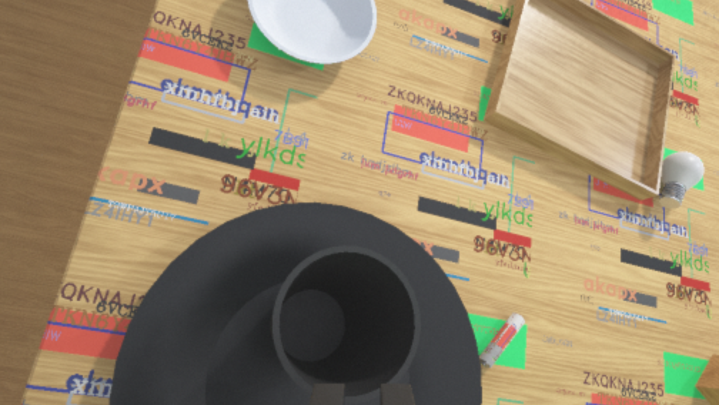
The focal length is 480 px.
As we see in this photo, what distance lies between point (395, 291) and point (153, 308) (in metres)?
0.14

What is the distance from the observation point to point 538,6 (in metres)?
0.43

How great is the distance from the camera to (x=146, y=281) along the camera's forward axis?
28.2 centimetres

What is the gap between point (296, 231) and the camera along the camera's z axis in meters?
0.30

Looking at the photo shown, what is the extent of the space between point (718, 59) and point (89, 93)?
3.530ft

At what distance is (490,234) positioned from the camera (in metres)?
0.36

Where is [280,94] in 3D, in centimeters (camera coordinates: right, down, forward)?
(-5.5, -7.5, 33.8)

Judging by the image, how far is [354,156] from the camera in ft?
1.13

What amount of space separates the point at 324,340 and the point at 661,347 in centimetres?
28.2

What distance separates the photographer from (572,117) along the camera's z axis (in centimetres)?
41.2

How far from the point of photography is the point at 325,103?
34.7 centimetres

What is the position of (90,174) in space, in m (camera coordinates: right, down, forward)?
(-0.543, -0.056, 0.976)

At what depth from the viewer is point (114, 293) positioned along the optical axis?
10.83 inches

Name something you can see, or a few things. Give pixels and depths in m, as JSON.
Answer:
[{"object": "bulb", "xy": [679, 177], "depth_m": 0.403}, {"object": "bowl", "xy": [311, 6], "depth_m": 0.359}, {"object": "battery", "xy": [501, 340], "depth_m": 0.331}, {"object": "tray", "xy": [584, 89], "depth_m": 0.425}, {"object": "plate", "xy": [231, 374], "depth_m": 0.279}]
